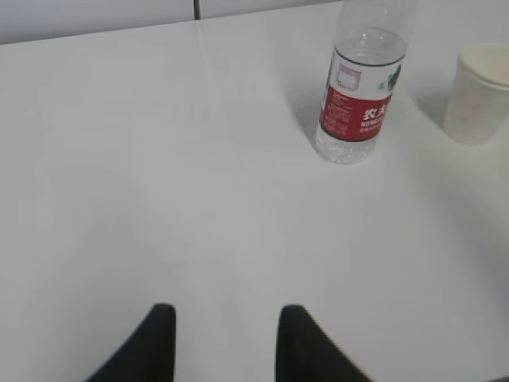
fingertips to the cup at pixel column 482, row 101 along approach axis (centimeters) = 35.5
Wrist-cam up/down from the tool axis toward the cup at pixel column 482, row 101 = up
the cup at pixel column 482, row 101 left-right offset from the fingertips (centimeters) = right: 24.8
the bottle at pixel column 373, row 32 depth (centimeters) = 37.4
hand-cam up/down offset from the gripper's centerline to the bottle at pixel column 373, row 32 (centimeters) = up: 7.7
the bottle at pixel column 373, row 32 left/right from fingers (centimeters) = right: 11.9
